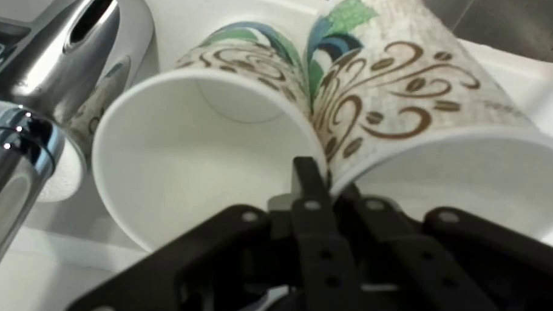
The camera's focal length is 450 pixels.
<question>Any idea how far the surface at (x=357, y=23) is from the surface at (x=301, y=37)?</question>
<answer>56 millimetres</answer>
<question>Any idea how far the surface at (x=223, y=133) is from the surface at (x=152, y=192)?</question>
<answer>53 millimetres</answer>
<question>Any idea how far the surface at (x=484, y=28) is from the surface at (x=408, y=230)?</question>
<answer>295 millimetres</answer>
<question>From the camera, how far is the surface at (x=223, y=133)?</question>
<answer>221 millimetres</answer>
